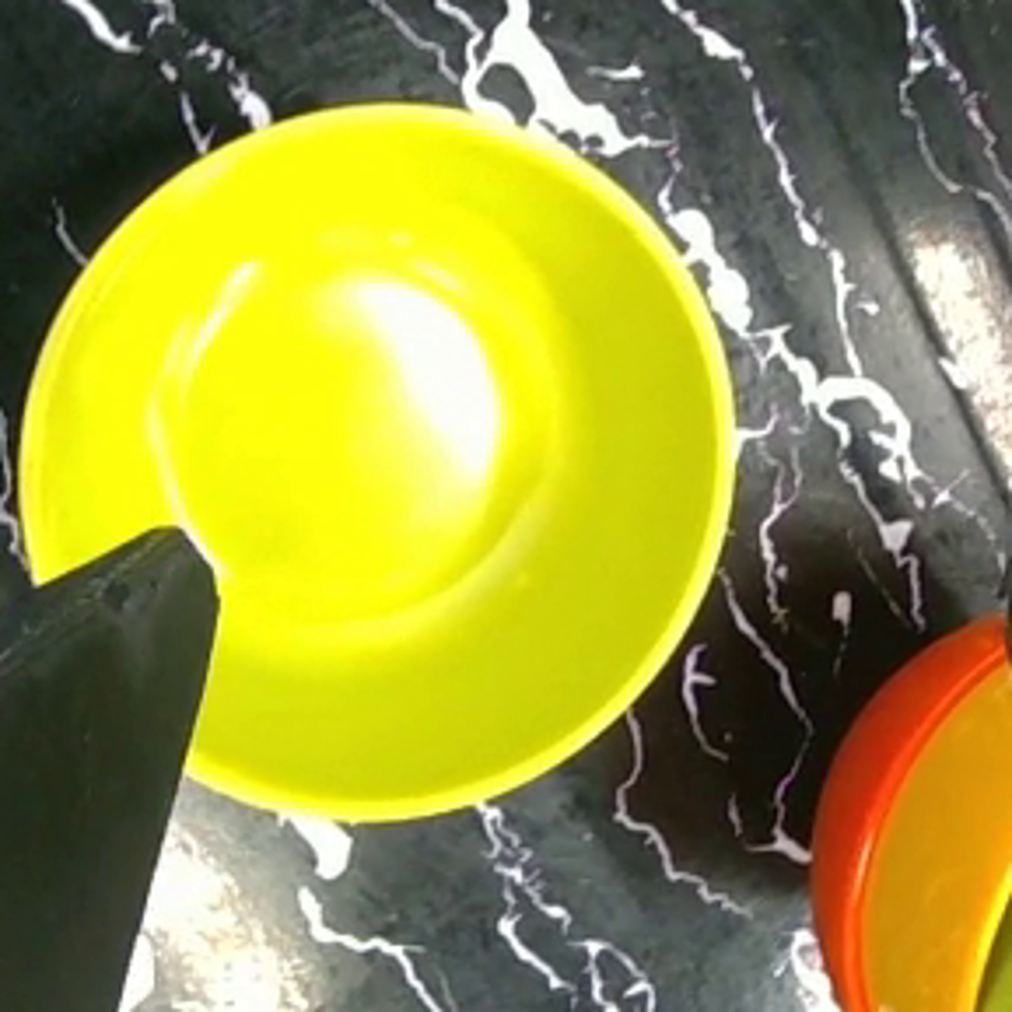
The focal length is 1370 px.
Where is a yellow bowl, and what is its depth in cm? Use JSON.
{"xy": [390, 355], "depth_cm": 25.3}
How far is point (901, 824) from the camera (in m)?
0.248
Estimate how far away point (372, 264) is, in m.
0.249
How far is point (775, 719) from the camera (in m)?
0.307
